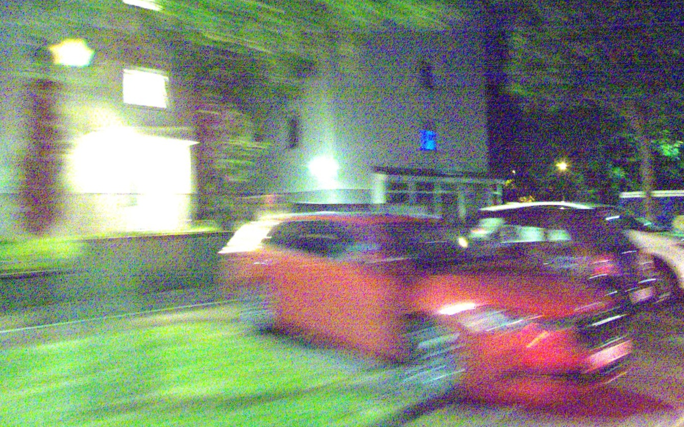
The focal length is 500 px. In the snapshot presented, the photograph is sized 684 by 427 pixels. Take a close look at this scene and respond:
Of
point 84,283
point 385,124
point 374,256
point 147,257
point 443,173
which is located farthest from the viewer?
point 443,173

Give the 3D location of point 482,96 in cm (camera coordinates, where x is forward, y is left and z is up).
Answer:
(2520, -715, 571)

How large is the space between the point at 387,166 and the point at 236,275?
1443cm

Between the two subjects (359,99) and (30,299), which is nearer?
(30,299)

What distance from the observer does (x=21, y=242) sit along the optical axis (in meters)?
9.72

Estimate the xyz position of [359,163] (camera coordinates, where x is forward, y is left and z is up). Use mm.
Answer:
(19467, -675, 1900)

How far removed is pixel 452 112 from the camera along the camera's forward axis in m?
23.5

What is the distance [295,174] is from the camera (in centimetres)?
2043

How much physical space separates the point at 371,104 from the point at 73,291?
545 inches

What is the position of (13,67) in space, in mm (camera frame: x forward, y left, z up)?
(11976, 7962, 3417)

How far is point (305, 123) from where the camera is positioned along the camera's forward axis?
65.2 ft

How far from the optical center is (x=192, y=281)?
10040 millimetres

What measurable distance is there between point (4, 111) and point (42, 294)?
231 inches

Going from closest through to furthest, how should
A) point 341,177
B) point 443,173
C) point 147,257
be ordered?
point 147,257 < point 341,177 < point 443,173

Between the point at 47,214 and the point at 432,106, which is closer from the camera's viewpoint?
the point at 47,214

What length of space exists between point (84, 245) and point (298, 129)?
1291 cm

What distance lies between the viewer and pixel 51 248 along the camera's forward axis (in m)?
9.35

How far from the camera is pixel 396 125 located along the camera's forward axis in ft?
68.6

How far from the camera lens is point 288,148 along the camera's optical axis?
69.5 feet

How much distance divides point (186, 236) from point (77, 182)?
490 cm

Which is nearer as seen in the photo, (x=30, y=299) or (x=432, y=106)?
(x=30, y=299)

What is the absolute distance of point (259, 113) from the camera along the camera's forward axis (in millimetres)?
22206

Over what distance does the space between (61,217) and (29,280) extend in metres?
4.93
